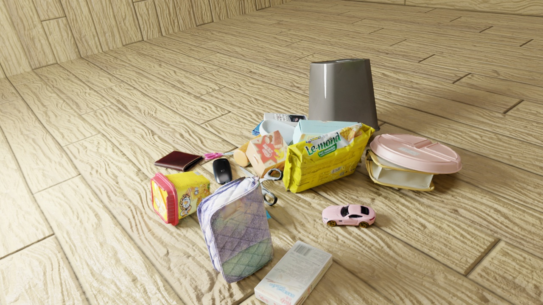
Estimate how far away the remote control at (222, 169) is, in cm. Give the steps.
Opposite edges: (222, 158), (222, 184)
Actual span parallel to the image plane ≈ 7.7 cm
Span in the image = 184 − 158 = 26 px
Focal length ≈ 390 px
Distance = focal length × actual span ÷ span in the image = 390 × 7.7 ÷ 26 = 115.5 cm
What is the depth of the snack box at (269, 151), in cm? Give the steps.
Opposite edges: (248, 160), (287, 145)
Actual span parallel to the image plane ≈ 11.7 cm
Span in the image = √((287 − 248)² + (160 − 145)²) = 42 px
Distance = focal length × actual span ÷ span in the image = 390 × 11.7 ÷ 42 = 108.6 cm
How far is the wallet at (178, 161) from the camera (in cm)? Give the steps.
Opposite edges: (154, 163), (202, 157)
Actual span parallel to the image plane ≈ 15.2 cm
Span in the image = √((202 − 154)² + (163 − 157)²) = 48 px
Distance = focal length × actual span ÷ span in the image = 390 × 15.2 ÷ 48 = 123.5 cm
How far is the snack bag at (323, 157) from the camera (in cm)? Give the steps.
Opposite edges: (285, 160), (374, 131)
Actual span parallel to the image plane ≈ 24.1 cm
Span in the image = √((374 − 285)² + (160 − 131)²) = 94 px
Distance = focal length × actual span ÷ span in the image = 390 × 24.1 ÷ 94 = 100.0 cm
